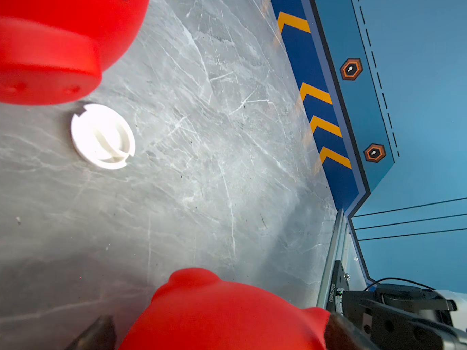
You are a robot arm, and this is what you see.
**how far from the red piggy bank at column 218, row 344 are the gripper tips right now
[a] 0.02 m
[b] 0.01 m**
a

